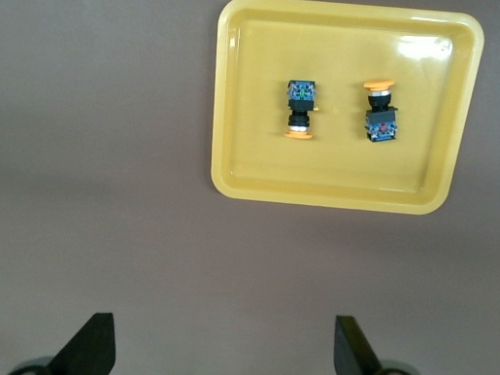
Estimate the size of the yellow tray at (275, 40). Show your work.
True size ~ 33.3 cm
Opposite edges: (214, 95), (466, 115)
Size in pixels = sqrt((466 - 214)**2 + (115 - 95)**2) = 253 px
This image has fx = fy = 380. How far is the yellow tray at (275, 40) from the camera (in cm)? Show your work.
Depth = focal length * true size / size in pixels = 380 * 33.3 / 253 = 50.0 cm
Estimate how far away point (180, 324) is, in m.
0.637
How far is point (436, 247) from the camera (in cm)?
57.2
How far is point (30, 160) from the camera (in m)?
0.566
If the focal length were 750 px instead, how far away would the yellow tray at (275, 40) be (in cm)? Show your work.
Depth = focal length * true size / size in pixels = 750 * 33.3 / 253 = 98.7 cm
